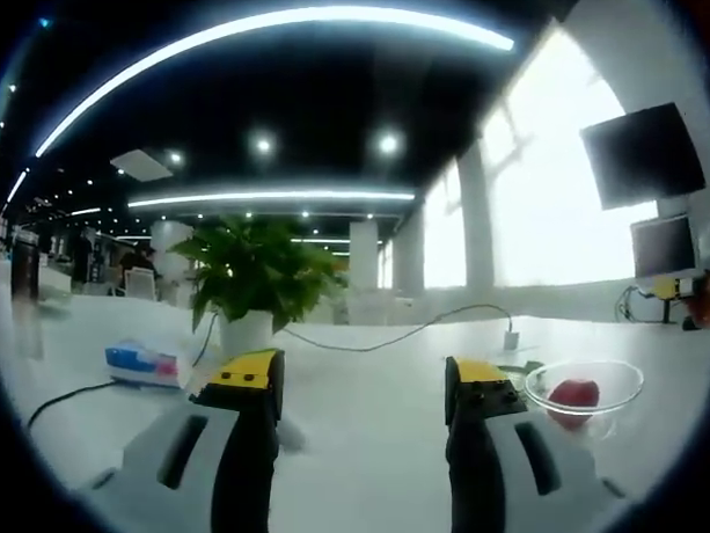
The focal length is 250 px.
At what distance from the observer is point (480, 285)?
2.421 meters

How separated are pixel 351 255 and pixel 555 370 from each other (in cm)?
505.2

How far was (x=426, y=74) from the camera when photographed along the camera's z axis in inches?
74.57

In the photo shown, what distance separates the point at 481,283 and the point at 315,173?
9.899ft

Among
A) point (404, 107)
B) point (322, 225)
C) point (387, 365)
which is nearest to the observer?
point (387, 365)

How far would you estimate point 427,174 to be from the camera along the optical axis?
12.393 feet

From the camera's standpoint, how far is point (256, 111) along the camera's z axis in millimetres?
2409

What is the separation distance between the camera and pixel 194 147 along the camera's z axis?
9.252ft

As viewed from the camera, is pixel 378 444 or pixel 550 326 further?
pixel 550 326

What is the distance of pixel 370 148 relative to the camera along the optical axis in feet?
10.629

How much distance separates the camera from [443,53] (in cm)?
158.9

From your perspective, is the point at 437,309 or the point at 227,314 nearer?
the point at 227,314

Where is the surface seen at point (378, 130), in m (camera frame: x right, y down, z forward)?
(0.300, -1.786, 2.860)

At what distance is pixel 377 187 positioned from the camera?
13.881 ft

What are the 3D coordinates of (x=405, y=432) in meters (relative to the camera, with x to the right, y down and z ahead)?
(0.059, 0.199, 0.238)

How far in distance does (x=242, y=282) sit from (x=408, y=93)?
2.770 meters

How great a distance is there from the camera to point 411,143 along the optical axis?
10.079ft

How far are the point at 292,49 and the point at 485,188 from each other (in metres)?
2.509

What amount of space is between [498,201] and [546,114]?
1.040 meters

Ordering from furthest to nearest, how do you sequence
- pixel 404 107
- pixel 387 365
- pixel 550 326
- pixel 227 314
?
pixel 404 107
pixel 550 326
pixel 387 365
pixel 227 314

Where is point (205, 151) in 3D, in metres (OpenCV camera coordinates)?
(-2.330, -1.735, 2.957)

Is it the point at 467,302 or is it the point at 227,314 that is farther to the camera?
the point at 467,302

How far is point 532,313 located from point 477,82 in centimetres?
241.2
